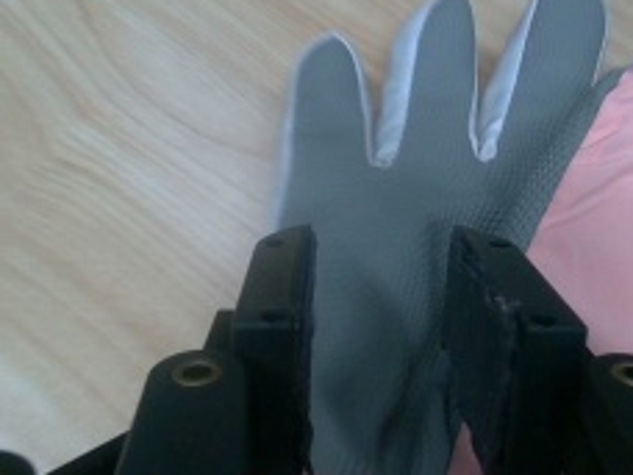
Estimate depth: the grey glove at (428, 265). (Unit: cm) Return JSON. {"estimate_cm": 11.7}
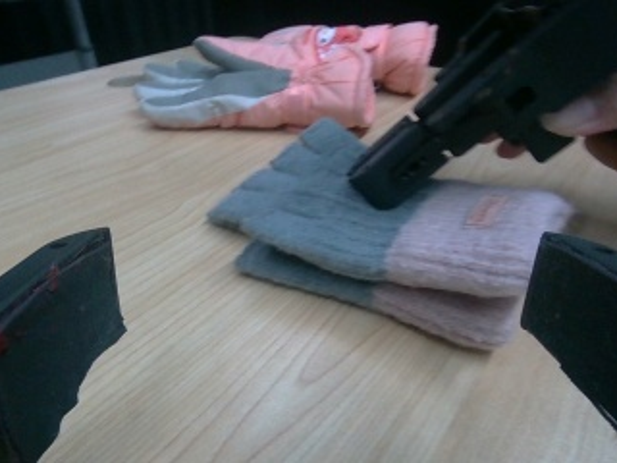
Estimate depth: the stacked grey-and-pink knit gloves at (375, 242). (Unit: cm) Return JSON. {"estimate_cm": 17.8}
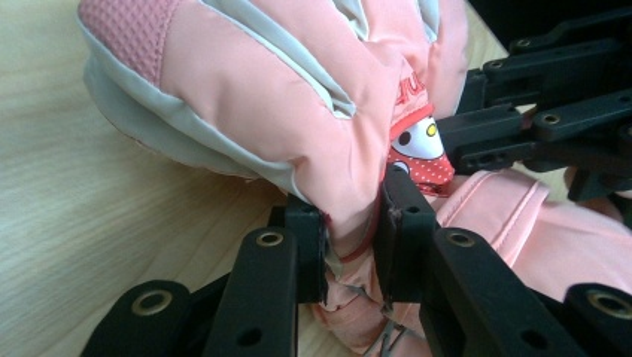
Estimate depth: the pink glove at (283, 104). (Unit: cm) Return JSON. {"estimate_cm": 7.1}
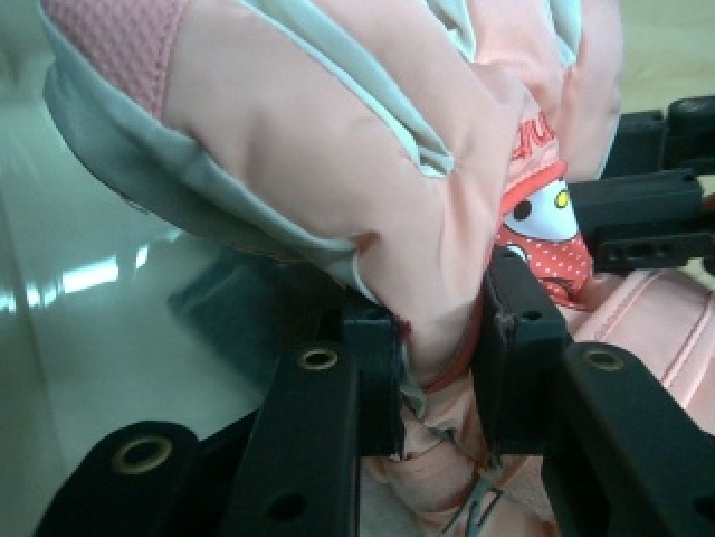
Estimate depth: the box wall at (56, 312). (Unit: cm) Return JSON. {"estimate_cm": 16.4}
